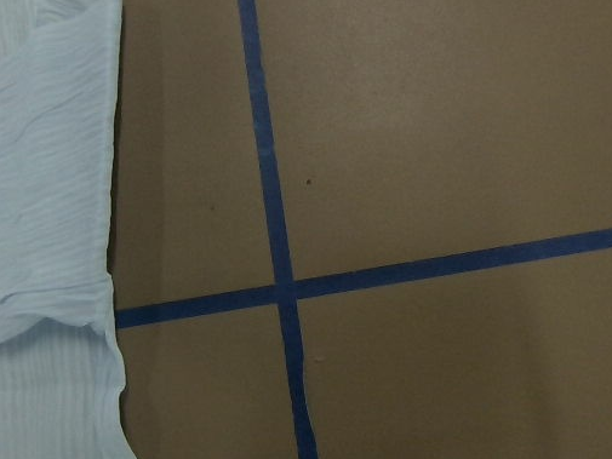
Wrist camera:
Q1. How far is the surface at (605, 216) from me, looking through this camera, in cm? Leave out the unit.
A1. 28.7

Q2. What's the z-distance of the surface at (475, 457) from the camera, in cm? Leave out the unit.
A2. 26.9

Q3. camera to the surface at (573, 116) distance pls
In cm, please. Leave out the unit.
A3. 30.0

